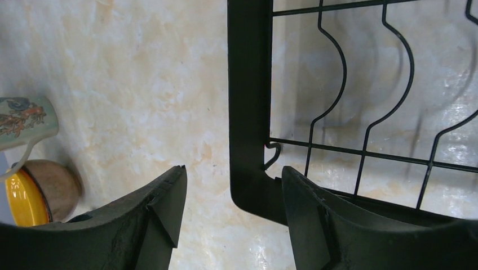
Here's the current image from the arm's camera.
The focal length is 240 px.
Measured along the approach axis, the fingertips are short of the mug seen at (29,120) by 0.185 m.
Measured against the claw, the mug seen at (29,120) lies left.
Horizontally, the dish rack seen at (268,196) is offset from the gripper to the right.
